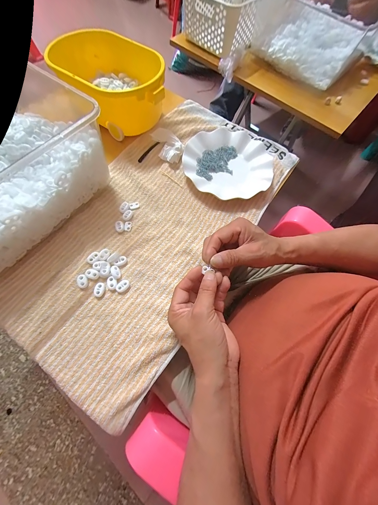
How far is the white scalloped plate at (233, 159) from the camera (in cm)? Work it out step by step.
Edge pixels: (182, 163), (273, 163)
Actual size ≈ 19.4 cm
Size in pixels = 273 − 182 = 91 px
Focal length ≈ 200 px
Distance from the camera = focal length × actual size ÷ size in pixels = 200 × 19.4 ÷ 91 = 42.6 cm
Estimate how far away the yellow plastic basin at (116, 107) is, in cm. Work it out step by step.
Edge pixels: (46, 64), (165, 64)
Actual size ≈ 25.4 cm
Size in pixels = 165 − 46 = 119 px
Distance from the camera = focal length × actual size ÷ size in pixels = 200 × 25.4 ÷ 119 = 42.7 cm
